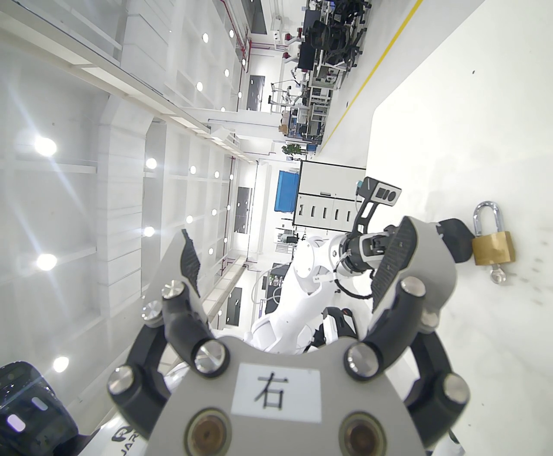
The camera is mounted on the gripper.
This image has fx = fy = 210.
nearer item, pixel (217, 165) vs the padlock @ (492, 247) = padlock @ (492, 247)
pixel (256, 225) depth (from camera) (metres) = 7.65
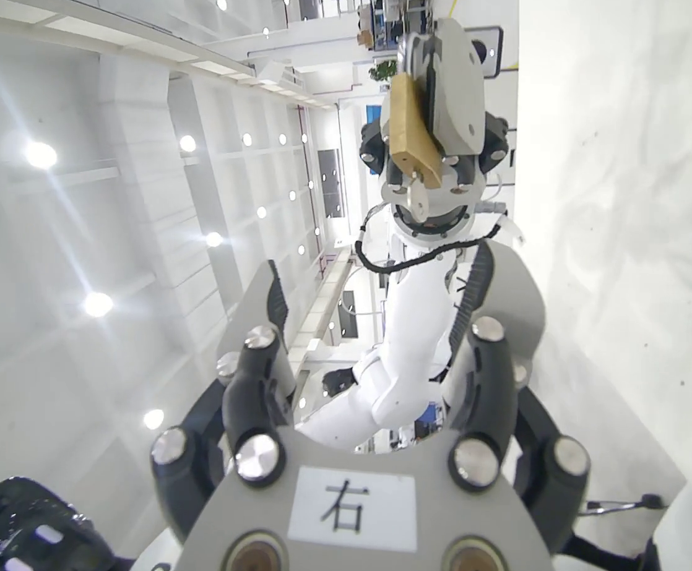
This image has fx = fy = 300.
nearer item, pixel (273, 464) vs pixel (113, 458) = pixel (273, 464)
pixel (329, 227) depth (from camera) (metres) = 7.45
